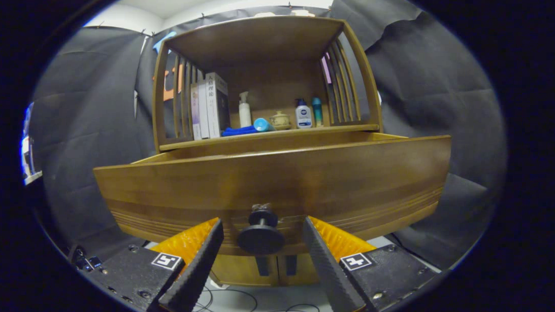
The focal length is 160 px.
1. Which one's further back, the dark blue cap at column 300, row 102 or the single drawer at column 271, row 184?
dark blue cap
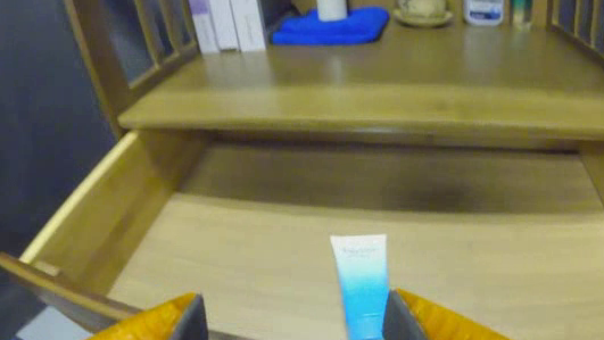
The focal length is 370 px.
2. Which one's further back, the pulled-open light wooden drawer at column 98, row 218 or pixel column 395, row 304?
pulled-open light wooden drawer at column 98, row 218
